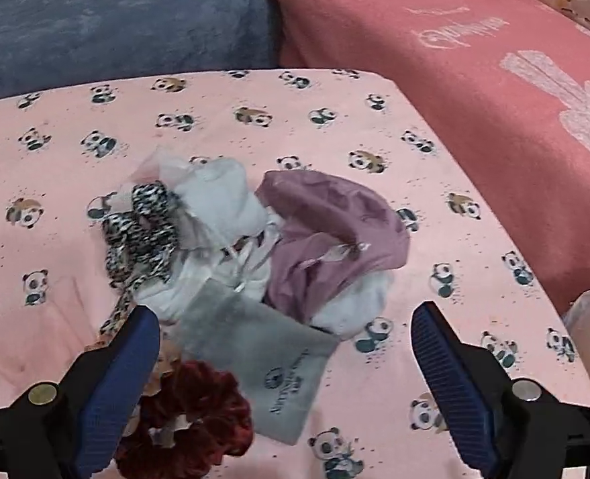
Looking through the camera, point (395, 449) is about 23 cm away.
Seen from the camera, point (57, 133) lies at a depth of 33 cm.
Straight-line distance, point (57, 133) to point (588, 331): 52 cm.
The camera is separated from point (94, 289) by 25 cm.
From where the picture was taken, point (327, 256) is about 23 cm away.
Going straight from point (327, 256) to point (58, 243) covers 19 cm.
Point (395, 449) and point (582, 72) are 68 cm apart.
The distance between the lens and point (58, 243) is 26 cm.
